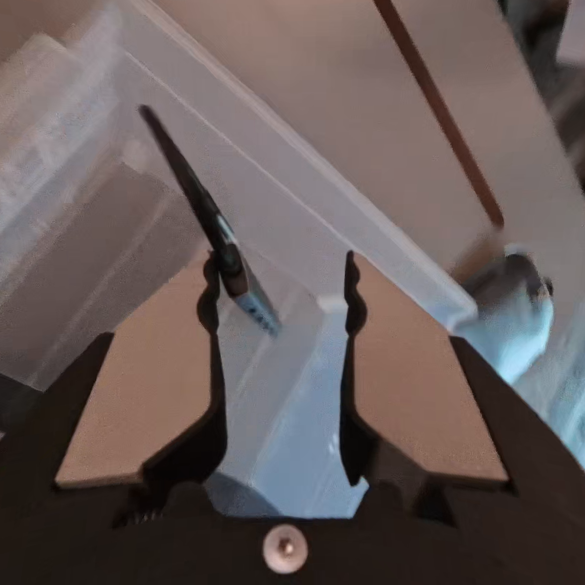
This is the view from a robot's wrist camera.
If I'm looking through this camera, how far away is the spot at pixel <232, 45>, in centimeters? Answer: Approx. 25.6 centimeters
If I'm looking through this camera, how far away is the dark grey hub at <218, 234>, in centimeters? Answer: Approx. 12.4 centimeters
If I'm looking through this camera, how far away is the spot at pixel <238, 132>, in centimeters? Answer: Approx. 16.2 centimeters
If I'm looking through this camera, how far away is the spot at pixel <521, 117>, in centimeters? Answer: Approx. 42.0 centimeters
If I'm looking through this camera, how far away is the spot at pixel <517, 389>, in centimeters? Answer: Approx. 162.4 centimeters
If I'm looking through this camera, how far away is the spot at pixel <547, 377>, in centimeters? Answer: Approx. 174.3 centimeters
